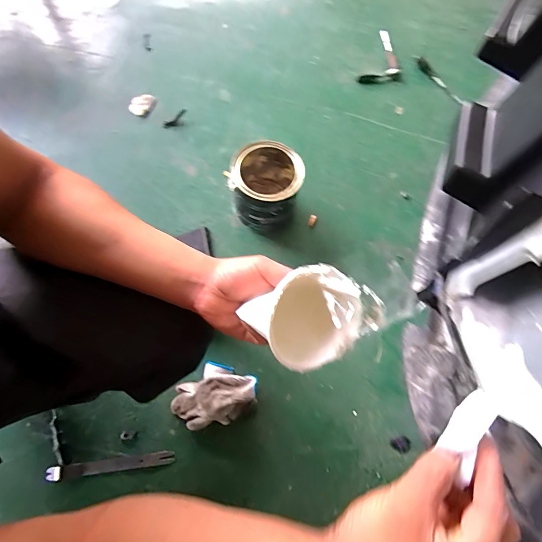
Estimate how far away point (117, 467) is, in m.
0.655
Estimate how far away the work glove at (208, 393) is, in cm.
70.3
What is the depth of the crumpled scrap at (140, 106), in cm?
100.8
